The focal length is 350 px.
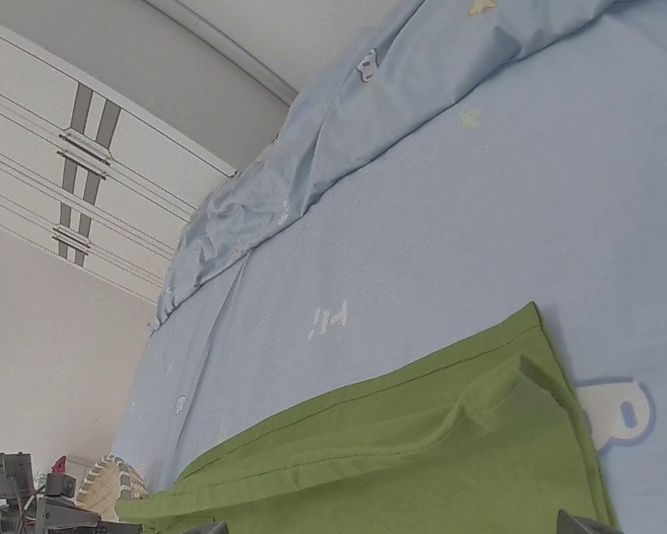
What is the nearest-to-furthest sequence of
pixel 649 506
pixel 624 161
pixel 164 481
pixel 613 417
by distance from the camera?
pixel 649 506, pixel 613 417, pixel 624 161, pixel 164 481

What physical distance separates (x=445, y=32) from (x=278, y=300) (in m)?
0.366

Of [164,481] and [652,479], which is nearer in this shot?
[652,479]

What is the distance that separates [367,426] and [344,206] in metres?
0.285

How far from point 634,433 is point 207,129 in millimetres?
1428

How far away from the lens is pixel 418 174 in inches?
13.23

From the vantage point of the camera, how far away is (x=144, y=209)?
1.576m

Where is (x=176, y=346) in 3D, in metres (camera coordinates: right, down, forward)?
(-0.378, 0.173, 0.801)

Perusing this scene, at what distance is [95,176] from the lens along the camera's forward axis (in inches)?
56.73

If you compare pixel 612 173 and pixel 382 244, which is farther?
pixel 382 244

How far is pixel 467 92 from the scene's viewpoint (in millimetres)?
357

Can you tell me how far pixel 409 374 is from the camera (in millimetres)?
203

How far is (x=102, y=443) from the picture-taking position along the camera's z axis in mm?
2628

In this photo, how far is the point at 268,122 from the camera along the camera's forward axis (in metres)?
1.477

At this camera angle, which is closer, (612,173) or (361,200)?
(612,173)

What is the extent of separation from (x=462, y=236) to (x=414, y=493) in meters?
0.171

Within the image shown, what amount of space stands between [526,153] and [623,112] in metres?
0.074

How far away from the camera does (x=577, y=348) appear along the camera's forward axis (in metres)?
0.136

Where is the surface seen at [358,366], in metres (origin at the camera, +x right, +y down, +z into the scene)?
(0.017, 0.072, 0.250)

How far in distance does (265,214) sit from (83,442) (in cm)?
321.8

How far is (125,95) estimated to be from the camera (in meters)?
1.103

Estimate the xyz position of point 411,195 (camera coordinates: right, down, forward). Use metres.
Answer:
(0.070, -0.067, 0.324)

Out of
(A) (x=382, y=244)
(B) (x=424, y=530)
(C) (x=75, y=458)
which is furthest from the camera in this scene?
(C) (x=75, y=458)
